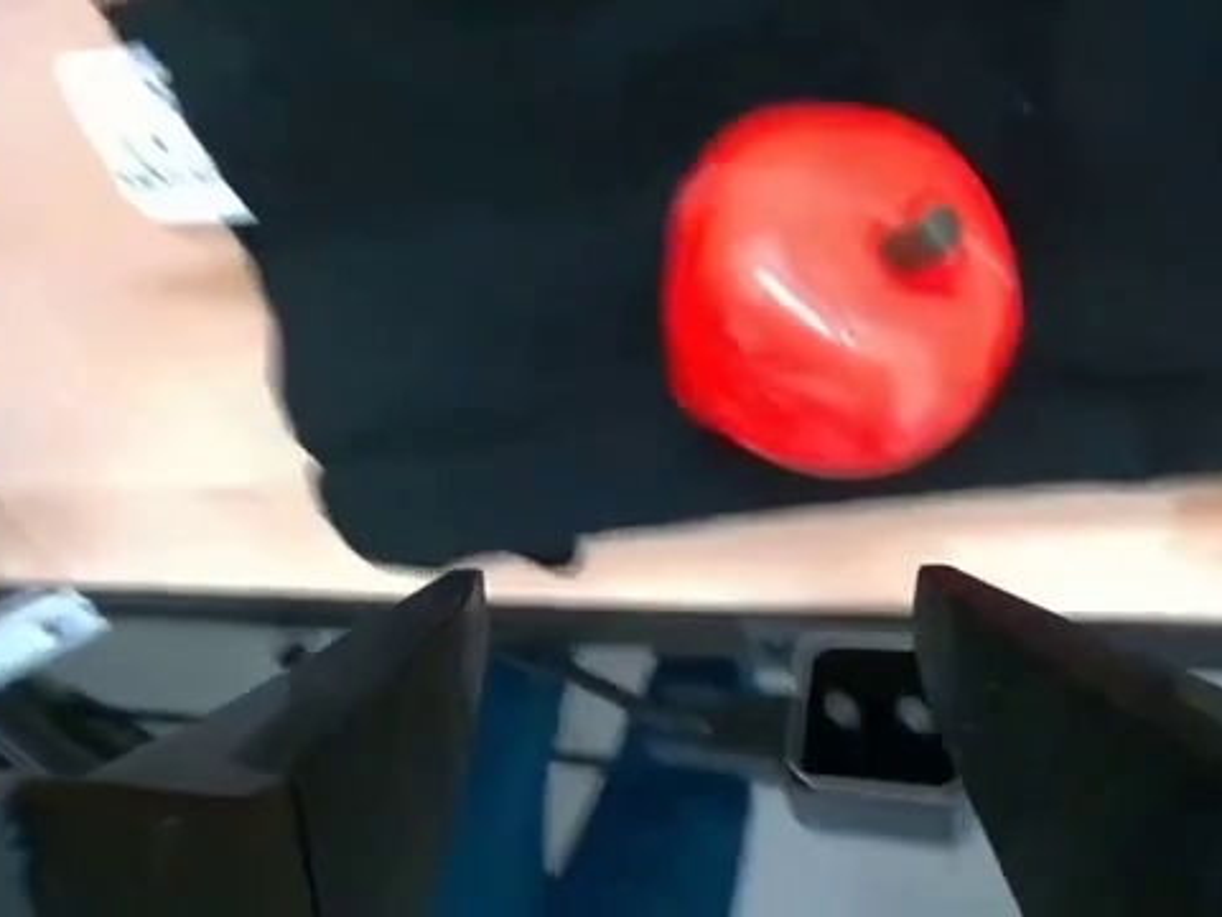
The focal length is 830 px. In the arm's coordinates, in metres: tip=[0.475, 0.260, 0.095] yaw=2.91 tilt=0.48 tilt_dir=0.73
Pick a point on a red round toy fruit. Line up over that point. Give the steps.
Red round toy fruit: pixel (838, 294)
Where the gripper would land: (760, 433)
Offset right in the picture ≈ 0.009 m
Offset up in the picture ≈ 0.025 m
Picture right, in the arm's axes = (cos(yaw), sin(yaw)) = (cos(2.91), sin(2.91)) = (-0.973, 0.230)
Picture up, in the arm's axes = (-sin(yaw), cos(yaw)) = (-0.230, -0.973)
Move = offset right × picture right + offset up × picture up = 0.009 × (-0.973, 0.230) + 0.025 × (-0.230, -0.973) = (-0.015, -0.022) m
New position = tip + move = (0.475, 0.260) + (-0.015, -0.022) = (0.460, 0.238) m
Length of the move = √((-0.015)² + (-0.022)²) = 0.027 m
Lined up before the move (within 0.02 m)? 0.027 ≥ 0.02, so no
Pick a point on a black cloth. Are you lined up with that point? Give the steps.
Black cloth: pixel (454, 141)
Where the gripper would land: (760, 433)
Offset right in the picture ≈ -0.070 m
Offset up in the picture ≈ 0.025 m
Picture right, in the arm's axes = (cos(yaw), sin(yaw)) = (cos(2.91), sin(2.91)) = (-0.973, 0.230)
Picture up, in the arm's axes = (-sin(yaw), cos(yaw)) = (-0.230, -0.973)
Move = offset right × picture right + offset up × picture up = -0.070 × (-0.973, 0.230) + 0.025 × (-0.230, -0.973) = (0.062, -0.040) m
New position = tip + move = (0.475, 0.260) + (0.062, -0.040) = (0.537, 0.220) m
Length of the move = √(0.062² + (-0.040)²) = 0.074 m
Lined up (within 0.02 m)? 0.074 ≥ 0.02, so no
